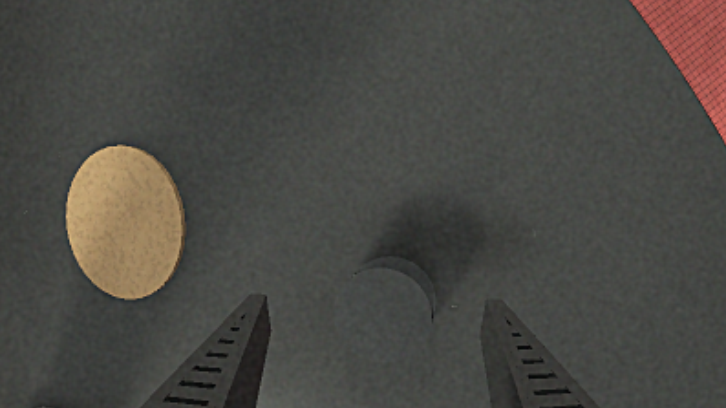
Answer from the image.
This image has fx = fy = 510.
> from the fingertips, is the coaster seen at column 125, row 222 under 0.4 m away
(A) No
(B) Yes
(B)
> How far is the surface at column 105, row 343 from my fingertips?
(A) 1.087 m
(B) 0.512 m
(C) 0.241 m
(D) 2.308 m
(C)
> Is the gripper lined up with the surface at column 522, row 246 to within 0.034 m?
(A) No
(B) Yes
(A)
